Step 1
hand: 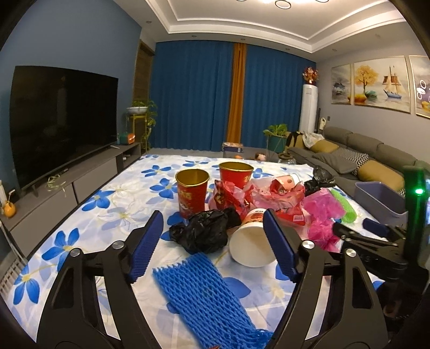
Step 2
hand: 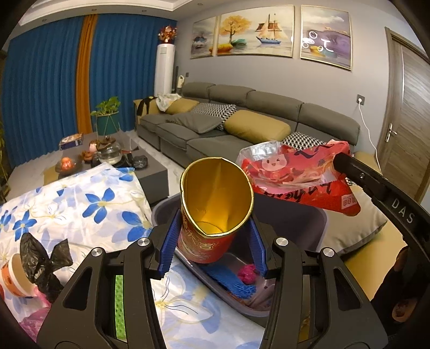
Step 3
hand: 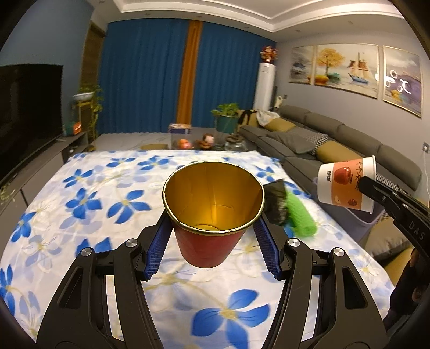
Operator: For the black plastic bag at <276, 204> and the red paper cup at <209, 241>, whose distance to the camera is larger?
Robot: black plastic bag
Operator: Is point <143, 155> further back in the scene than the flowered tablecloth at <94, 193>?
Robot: Yes.
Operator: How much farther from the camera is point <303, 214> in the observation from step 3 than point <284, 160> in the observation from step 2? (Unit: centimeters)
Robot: 17
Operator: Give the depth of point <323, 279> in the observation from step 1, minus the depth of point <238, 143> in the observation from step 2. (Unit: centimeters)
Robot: -129
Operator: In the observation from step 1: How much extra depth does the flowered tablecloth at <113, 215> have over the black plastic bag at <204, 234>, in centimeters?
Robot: 7
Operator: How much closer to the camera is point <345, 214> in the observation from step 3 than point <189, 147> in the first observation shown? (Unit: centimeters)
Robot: 310
